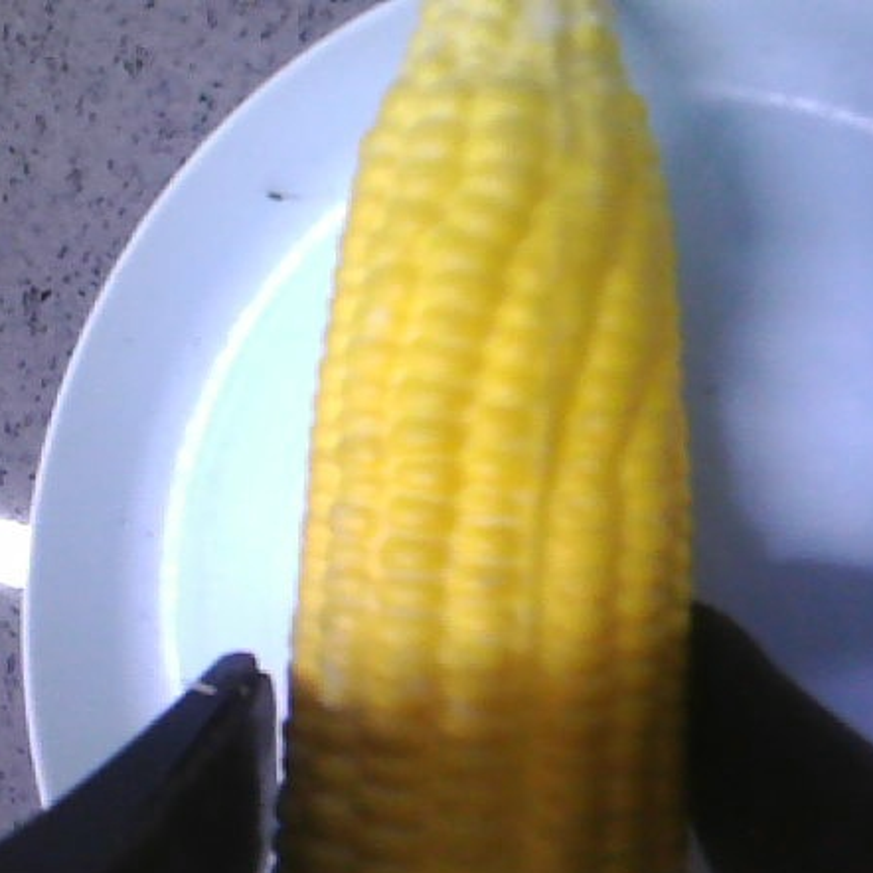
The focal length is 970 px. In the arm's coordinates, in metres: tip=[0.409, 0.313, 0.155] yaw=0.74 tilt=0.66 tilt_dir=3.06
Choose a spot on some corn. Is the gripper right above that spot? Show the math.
Corn: at (480, 798)
Where the gripper would land: (488, 718)
Gap right in the picture ≈ 0.008 m
Gap up in the picture ≈ -0.005 m
Picture right, in the arm's axes = (cos(yaw), sin(yaw)) = (cos(0.74), sin(0.74)) = (0.738, 0.674)
Picture up, in the arm's axes = (-sin(yaw), cos(yaw)) = (-0.674, 0.738)
Move = gap right · picture right + gap up · picture up = 0.008 · (0.738, 0.674) + (-0.005) · (-0.674, 0.738) = (0.009, 0.002) m
Target = tip + move = (0.409, 0.313) + (0.009, 0.002) = (0.418, 0.315) m
Length of the move = √(0.009² + 0.002²) = 0.009 m
Lined up (within 0.02 m)? 0.009 < 0.02, so yes
